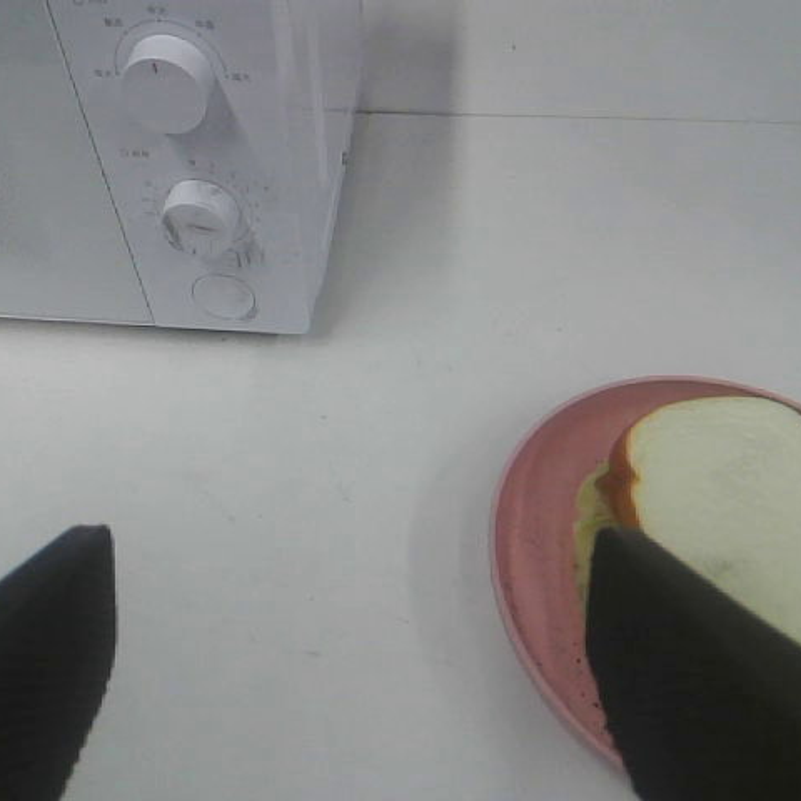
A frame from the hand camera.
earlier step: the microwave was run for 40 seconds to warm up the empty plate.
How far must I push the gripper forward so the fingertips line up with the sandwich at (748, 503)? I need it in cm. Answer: 21.5
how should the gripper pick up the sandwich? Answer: grip it gently from the sides and keep it level so the bread doesn't squash and the filling stays in.
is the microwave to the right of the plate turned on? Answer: the microwave is actually to the left of the plate, and i can't tell from here if it's on.
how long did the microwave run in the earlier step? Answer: 40 seconds
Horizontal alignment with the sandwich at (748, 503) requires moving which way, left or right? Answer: right
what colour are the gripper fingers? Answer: black
